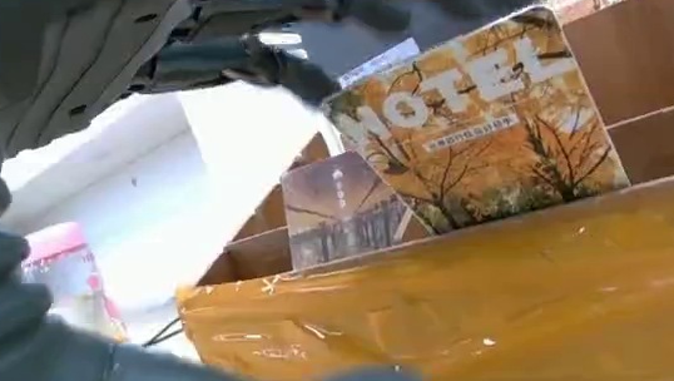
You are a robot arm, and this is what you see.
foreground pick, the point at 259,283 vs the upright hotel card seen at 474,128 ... the upright hotel card seen at 474,128
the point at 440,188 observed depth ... 13.9cm
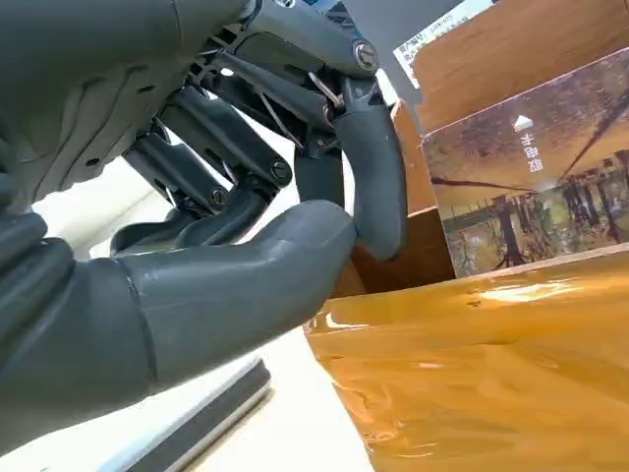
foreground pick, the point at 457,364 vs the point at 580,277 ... the point at 580,277
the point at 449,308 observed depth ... 9.4cm
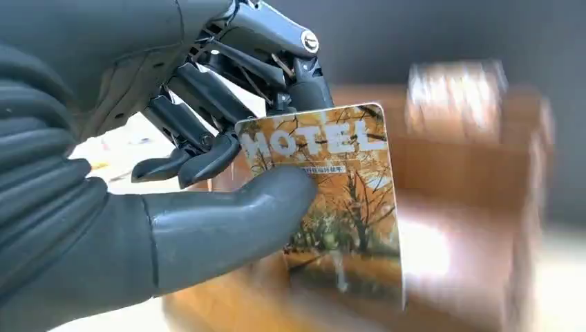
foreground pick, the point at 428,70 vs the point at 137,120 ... the point at 428,70
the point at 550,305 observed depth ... 18.7cm
